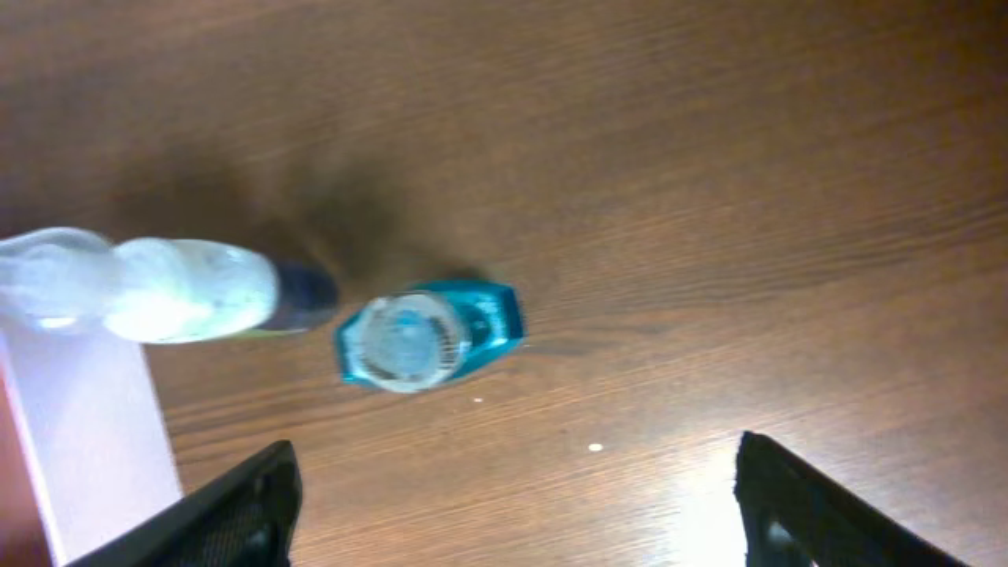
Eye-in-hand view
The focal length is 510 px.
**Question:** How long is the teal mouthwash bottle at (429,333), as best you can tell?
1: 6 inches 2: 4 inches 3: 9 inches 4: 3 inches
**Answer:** 4

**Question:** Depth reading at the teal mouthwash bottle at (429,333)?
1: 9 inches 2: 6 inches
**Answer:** 2

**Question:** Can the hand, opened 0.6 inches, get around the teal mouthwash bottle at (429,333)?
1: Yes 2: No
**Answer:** 2

